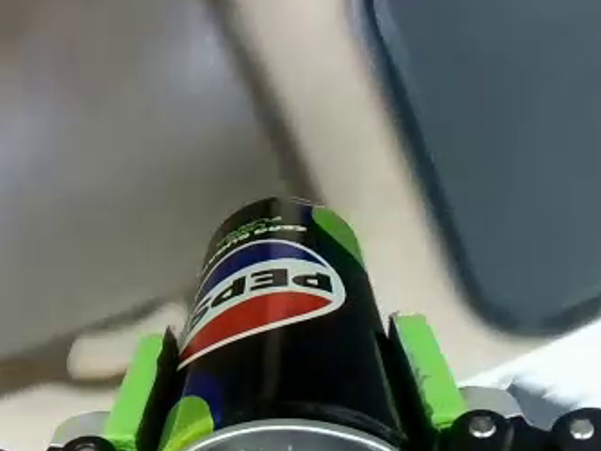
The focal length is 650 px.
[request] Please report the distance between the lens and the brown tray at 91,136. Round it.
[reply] about 0.35m
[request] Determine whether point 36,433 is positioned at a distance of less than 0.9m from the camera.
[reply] yes
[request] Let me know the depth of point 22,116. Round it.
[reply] about 0.34m
